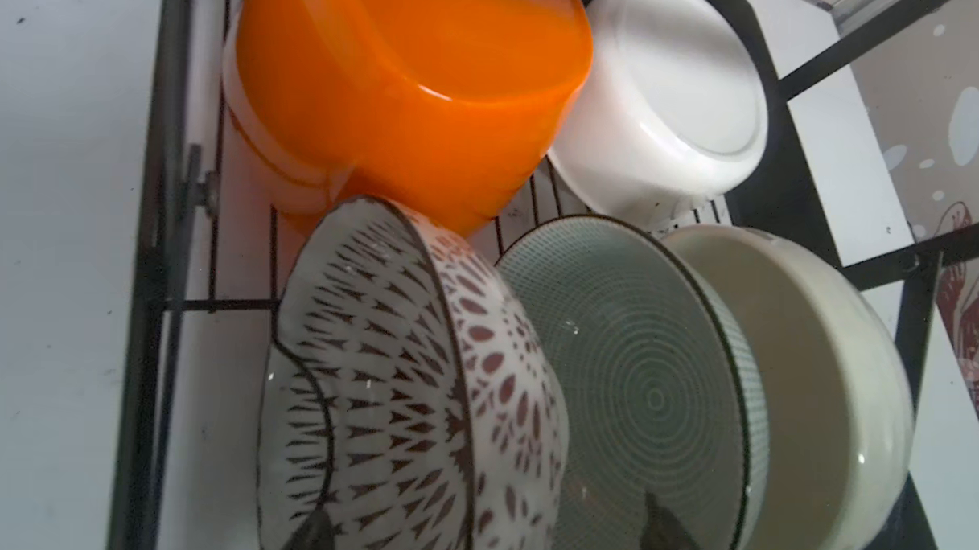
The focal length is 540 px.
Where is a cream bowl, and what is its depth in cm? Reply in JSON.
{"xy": [811, 412], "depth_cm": 15.3}
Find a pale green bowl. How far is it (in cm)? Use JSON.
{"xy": [635, 396], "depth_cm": 16.5}
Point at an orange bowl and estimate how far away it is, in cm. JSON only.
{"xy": [418, 27], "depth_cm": 14.1}
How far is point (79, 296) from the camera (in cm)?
17.2
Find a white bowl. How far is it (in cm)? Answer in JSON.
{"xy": [668, 86], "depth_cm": 22.7}
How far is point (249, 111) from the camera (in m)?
0.17
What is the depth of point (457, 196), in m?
0.18
